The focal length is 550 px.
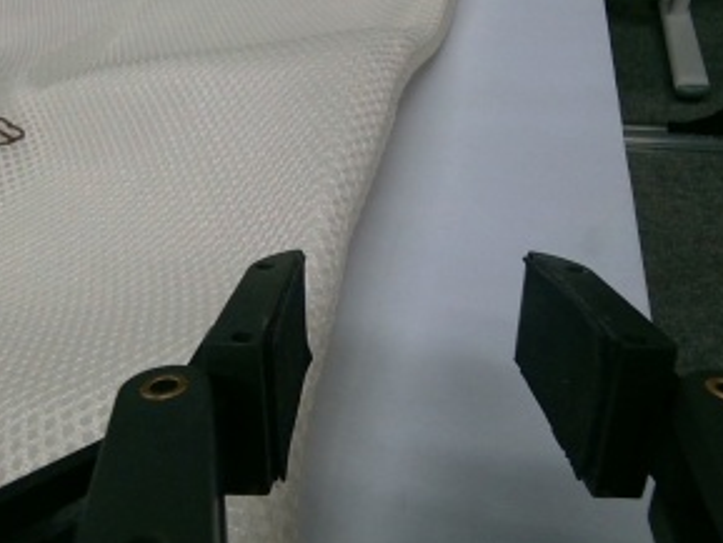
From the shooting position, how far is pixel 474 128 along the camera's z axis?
205mm

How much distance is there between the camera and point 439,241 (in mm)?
173

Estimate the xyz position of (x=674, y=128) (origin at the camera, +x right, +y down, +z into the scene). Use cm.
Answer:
(69.8, -31.9, 120.3)

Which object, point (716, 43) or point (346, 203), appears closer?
point (346, 203)

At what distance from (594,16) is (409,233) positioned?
0.151m

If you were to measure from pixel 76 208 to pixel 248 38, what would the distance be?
0.409 feet

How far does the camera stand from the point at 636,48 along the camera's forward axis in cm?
145.5

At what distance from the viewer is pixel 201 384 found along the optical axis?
0.231 feet

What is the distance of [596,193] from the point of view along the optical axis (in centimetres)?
17.5

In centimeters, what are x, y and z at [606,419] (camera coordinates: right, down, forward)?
(3.3, 2.0, 7.2)

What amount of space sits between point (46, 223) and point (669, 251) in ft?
3.454

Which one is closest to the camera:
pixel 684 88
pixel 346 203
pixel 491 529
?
pixel 491 529

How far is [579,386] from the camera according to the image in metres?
0.078

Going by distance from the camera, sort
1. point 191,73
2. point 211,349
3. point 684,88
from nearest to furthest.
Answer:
point 211,349
point 191,73
point 684,88

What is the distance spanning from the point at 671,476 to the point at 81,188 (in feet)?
0.712

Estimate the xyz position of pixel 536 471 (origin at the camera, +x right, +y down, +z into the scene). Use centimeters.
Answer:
(4.0, 4.6, 12.5)

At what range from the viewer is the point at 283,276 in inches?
3.68

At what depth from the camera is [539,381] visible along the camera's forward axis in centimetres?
9.2

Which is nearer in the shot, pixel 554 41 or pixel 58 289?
pixel 58 289

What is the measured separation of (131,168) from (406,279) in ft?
0.402

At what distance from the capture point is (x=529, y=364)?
9.5 centimetres

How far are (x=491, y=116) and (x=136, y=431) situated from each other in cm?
18.2

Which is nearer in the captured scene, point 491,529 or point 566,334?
point 566,334
